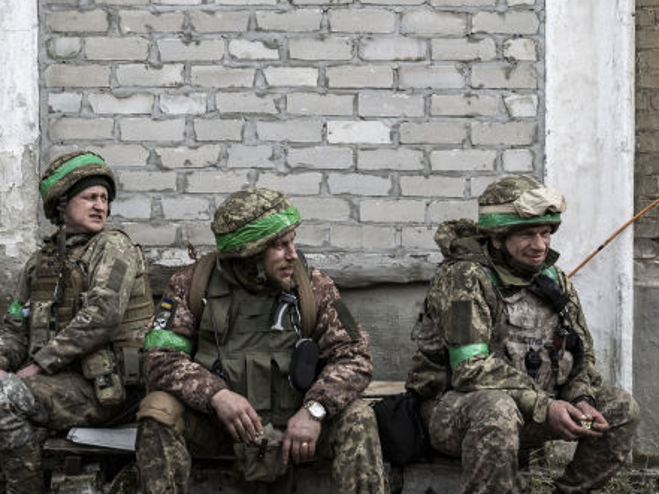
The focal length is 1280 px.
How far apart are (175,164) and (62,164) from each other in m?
0.71

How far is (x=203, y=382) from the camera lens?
15.1 ft

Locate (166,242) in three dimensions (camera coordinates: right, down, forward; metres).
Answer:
(-0.73, -0.02, 5.68)

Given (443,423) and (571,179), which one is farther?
(571,179)

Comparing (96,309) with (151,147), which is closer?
(96,309)

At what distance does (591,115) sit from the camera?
18.7ft

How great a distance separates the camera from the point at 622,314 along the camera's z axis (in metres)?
5.75

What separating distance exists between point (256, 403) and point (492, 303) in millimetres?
950

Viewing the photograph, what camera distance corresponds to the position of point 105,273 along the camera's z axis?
484 centimetres

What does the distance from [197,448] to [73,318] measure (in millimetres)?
683

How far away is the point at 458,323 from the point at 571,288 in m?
0.56

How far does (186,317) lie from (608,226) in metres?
2.05

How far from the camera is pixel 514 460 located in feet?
15.1

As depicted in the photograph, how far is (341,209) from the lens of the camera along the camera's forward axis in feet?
18.8

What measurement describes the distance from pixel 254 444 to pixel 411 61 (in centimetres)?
198

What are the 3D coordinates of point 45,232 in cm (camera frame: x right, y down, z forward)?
(-127, -6, 562)

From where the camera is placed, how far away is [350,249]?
5.73 metres

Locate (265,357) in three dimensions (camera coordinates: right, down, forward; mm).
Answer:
(-239, 406, 4745)

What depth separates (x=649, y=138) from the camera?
583cm

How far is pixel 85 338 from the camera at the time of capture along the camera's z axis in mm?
4799
